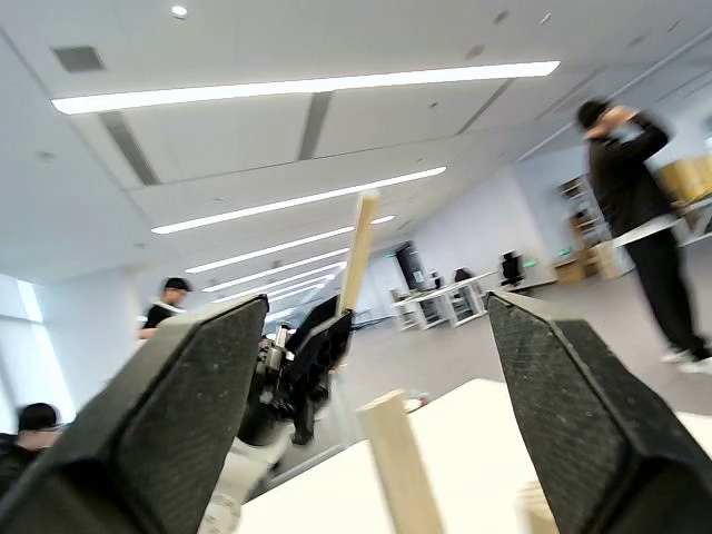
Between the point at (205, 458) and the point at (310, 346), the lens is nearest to the point at (205, 458).
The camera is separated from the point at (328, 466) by 757 millimeters.
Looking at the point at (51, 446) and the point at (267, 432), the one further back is the point at (267, 432).
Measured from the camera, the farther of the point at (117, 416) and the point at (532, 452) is the point at (532, 452).
